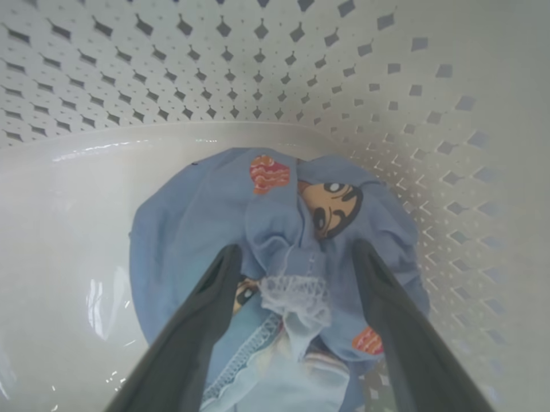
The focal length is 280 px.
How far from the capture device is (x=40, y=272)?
0.174m

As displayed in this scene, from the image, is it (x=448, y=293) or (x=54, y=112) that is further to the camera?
(x=448, y=293)

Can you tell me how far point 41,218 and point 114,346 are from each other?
88 millimetres

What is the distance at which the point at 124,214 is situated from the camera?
17.2 cm

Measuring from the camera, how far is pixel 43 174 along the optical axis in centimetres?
16.2

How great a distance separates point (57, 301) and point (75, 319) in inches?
0.57

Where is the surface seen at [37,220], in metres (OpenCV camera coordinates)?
(-0.135, 0.008, 0.170)

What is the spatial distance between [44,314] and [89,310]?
0.082 feet

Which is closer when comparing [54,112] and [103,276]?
[54,112]

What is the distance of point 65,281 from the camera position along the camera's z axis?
0.578 ft

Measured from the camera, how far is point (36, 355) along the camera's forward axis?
178mm

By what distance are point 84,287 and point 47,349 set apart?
45 millimetres

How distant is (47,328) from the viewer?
178mm

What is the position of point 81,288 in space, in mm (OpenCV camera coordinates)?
(-115, 49, 178)

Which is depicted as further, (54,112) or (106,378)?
(106,378)

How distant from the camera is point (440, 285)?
0.184 m

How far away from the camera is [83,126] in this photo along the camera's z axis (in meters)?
0.140

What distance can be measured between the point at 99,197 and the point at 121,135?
0.133ft

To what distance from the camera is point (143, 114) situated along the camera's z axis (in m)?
0.138

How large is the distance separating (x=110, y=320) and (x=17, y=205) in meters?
0.085

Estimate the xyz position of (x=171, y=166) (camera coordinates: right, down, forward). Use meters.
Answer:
(-0.057, -0.022, 0.163)
